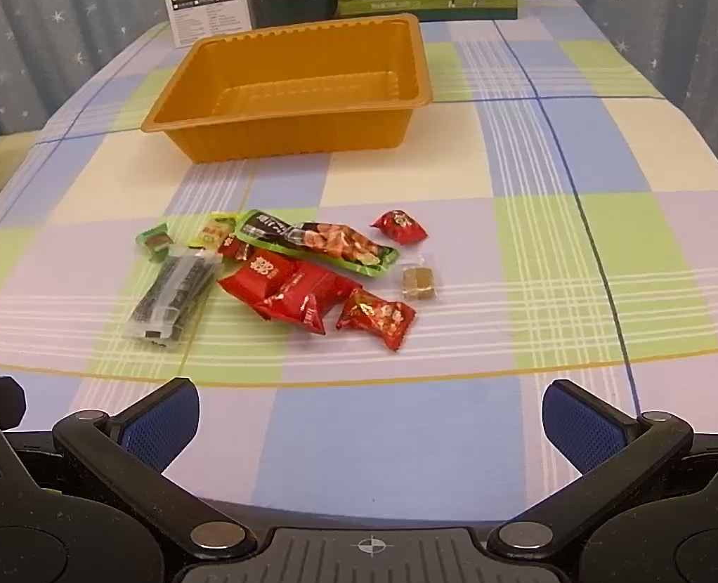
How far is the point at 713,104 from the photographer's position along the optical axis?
1019mm

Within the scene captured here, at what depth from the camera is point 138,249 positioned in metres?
0.43

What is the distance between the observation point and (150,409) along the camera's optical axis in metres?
0.10

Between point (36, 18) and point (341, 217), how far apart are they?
1057 mm

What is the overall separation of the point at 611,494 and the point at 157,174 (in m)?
0.53

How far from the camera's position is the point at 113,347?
360 millimetres

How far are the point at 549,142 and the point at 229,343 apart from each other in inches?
13.91

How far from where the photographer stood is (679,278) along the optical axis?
0.34 metres

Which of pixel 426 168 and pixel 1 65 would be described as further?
pixel 1 65

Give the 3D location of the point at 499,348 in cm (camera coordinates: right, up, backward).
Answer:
(9.0, -3.7, -32.9)

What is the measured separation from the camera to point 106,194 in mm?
497

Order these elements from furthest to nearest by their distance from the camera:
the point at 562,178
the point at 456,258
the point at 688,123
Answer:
the point at 688,123, the point at 562,178, the point at 456,258

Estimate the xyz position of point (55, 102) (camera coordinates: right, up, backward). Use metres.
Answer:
(-0.784, 0.469, -1.121)

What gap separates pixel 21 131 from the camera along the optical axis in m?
1.15

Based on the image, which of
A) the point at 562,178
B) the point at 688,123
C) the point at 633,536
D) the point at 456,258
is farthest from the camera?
the point at 688,123

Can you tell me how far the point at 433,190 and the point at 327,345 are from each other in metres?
0.18

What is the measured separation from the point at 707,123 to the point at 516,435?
120.6 cm

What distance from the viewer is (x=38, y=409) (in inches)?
12.81

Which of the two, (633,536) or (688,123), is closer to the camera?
(633,536)

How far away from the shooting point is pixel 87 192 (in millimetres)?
506

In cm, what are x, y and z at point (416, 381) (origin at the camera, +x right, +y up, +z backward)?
(3.5, -5.6, -31.9)

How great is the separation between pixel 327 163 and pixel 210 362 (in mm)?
234

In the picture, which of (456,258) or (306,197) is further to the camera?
(306,197)
